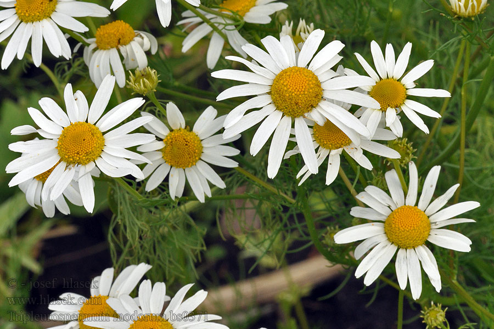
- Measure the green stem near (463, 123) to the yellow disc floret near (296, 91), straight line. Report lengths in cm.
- 5.7 cm
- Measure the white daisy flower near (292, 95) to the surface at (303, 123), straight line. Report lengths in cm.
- 0.8 cm
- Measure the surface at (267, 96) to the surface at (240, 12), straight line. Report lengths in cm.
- 4.8 cm
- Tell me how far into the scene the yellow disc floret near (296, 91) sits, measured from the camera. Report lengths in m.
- 0.185 m
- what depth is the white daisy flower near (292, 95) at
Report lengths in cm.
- 18.5 cm
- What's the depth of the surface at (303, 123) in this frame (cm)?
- 18.7 cm
